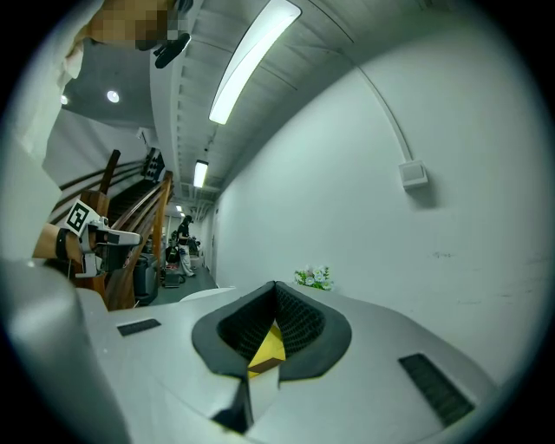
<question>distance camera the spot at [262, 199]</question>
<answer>1.21 m.</answer>
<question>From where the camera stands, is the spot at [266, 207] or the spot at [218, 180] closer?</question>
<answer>The spot at [266, 207].</answer>
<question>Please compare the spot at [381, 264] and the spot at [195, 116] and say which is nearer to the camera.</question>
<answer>The spot at [381, 264].</answer>
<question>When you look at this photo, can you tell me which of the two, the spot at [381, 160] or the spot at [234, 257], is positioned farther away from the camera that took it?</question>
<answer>The spot at [234, 257].</answer>
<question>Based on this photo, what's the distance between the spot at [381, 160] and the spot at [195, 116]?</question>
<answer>2.02 m.</answer>
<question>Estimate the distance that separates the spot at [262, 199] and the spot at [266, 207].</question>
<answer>0.13 m.</answer>
